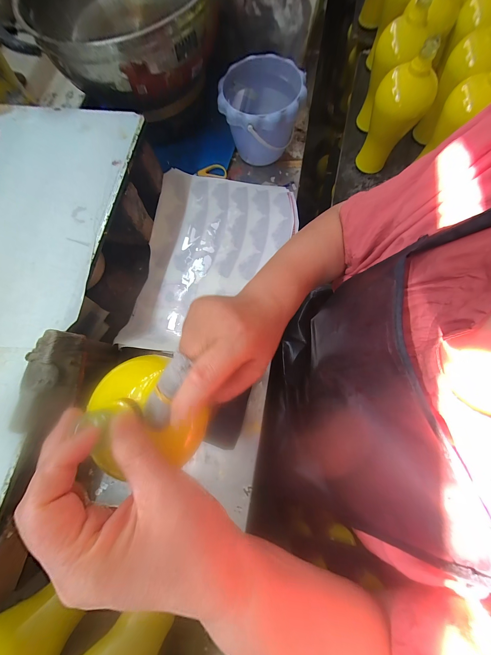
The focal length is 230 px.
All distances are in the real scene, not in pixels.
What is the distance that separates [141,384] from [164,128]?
54.4cm

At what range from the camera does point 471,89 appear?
1.349 ft

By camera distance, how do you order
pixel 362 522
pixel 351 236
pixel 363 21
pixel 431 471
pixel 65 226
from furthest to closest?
pixel 363 21 → pixel 65 226 → pixel 351 236 → pixel 362 522 → pixel 431 471

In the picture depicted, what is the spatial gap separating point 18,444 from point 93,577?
0.902 feet

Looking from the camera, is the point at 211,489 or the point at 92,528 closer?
the point at 92,528

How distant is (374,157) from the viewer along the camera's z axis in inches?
20.29

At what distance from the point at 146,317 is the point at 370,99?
2.454 ft

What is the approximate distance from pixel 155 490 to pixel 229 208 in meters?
0.479

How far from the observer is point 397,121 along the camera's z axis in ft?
1.457

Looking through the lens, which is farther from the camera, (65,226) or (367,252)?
(65,226)

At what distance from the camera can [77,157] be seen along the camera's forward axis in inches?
14.23

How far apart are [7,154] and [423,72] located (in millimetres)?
725

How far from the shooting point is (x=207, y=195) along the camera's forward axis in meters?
0.485

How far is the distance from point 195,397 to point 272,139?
19.16 inches

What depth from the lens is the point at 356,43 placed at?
747mm

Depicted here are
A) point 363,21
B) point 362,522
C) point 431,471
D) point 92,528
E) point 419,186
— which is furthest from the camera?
point 363,21

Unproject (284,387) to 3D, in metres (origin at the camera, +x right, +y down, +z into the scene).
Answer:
(0.077, 0.119, 0.452)

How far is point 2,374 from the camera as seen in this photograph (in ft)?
0.979

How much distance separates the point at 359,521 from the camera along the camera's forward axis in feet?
0.760

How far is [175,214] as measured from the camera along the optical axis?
46.8 centimetres

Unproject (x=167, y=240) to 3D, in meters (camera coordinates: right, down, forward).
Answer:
(-0.158, -0.175, 0.459)

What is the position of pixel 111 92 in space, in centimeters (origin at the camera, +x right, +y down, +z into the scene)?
(-22.2, -39.1, 37.9)

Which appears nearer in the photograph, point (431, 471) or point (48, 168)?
point (431, 471)
